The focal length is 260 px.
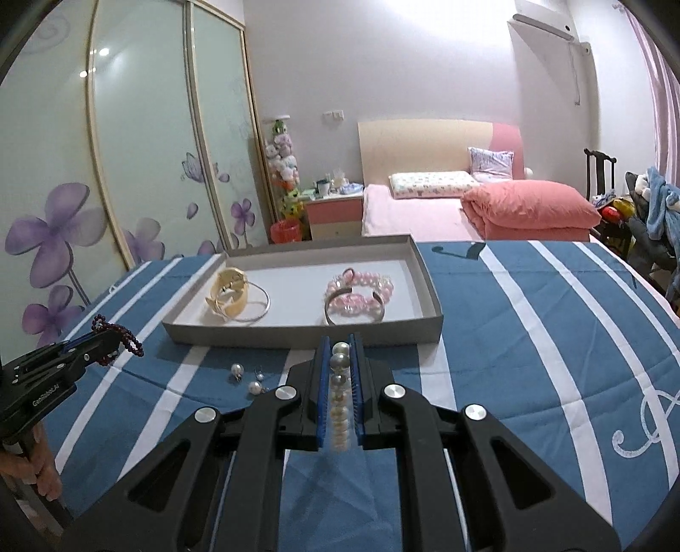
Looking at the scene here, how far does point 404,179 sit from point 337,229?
66.0 cm

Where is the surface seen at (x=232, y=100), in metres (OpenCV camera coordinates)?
(-0.840, -1.381, 1.601)

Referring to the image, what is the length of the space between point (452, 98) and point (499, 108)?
0.462m

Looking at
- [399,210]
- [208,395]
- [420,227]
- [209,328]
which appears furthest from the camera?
[399,210]

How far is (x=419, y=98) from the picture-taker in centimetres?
176.8

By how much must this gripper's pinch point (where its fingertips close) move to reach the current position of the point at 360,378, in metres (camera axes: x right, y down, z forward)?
(0.006, 0.000, -0.041)

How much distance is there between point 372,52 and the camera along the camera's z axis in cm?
160.1

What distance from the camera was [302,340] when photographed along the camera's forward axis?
0.849 feet

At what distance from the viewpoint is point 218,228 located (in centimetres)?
159.8

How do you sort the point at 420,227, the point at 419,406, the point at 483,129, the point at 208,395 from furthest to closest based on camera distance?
the point at 483,129
the point at 420,227
the point at 208,395
the point at 419,406

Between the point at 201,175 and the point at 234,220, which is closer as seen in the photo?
the point at 201,175

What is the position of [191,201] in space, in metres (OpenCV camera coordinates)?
(-0.865, -0.437, 1.316)

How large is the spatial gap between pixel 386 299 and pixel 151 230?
1.219m

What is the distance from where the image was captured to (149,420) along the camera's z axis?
18.6 cm

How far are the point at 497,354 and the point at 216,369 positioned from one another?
29.5 centimetres

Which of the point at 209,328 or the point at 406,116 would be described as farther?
the point at 406,116

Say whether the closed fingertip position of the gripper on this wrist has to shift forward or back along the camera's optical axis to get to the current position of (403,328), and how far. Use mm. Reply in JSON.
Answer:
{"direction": "forward", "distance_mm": 112}

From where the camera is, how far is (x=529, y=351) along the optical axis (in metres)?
0.210

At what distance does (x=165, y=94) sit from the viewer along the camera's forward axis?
946 millimetres

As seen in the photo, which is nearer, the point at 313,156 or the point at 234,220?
the point at 234,220

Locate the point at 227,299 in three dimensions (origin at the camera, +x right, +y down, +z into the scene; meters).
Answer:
(-0.150, 0.032, 0.330)

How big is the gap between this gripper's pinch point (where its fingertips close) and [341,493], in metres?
0.115

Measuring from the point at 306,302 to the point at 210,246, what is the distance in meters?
1.422

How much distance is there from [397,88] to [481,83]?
0.782m

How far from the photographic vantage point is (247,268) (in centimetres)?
44.5

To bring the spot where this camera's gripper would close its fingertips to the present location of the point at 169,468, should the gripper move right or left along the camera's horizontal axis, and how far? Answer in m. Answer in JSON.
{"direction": "left", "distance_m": 0.048}

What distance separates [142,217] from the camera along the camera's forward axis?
0.946 meters
